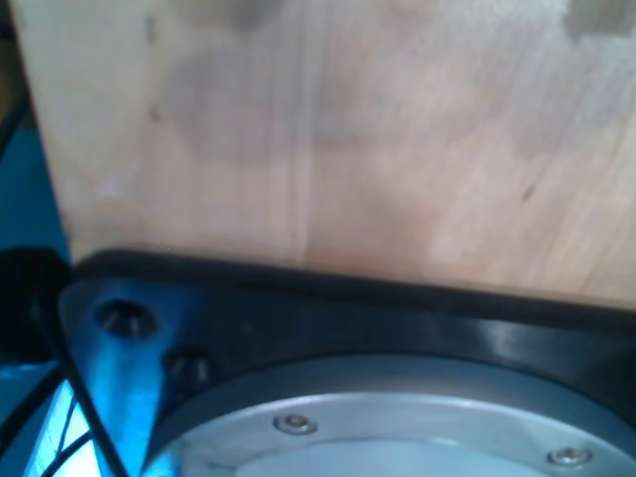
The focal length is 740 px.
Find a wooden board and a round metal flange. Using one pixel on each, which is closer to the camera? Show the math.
Wooden board: at (458, 102), depth ≈ 10.6 cm
Round metal flange: at (355, 430), depth ≈ 14.2 cm
Comparison: 10.6 < 14.2
Closer: wooden board
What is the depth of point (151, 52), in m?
0.104
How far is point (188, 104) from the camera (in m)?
0.110
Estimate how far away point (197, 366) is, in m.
0.148
